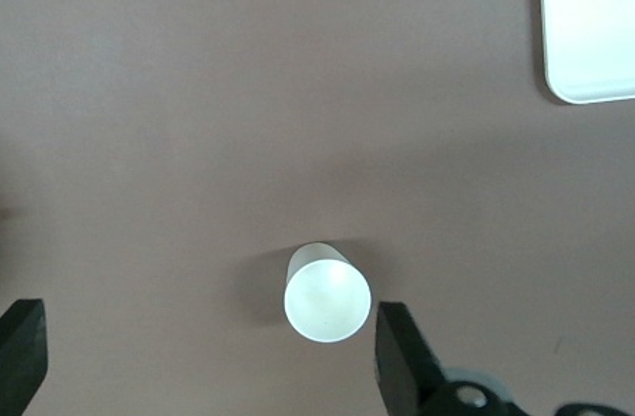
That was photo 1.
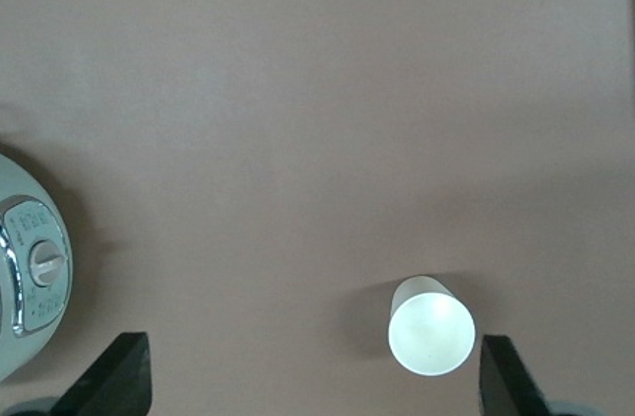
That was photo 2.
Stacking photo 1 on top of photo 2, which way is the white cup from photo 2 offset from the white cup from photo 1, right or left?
Right
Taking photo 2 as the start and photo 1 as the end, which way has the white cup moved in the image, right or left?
Left
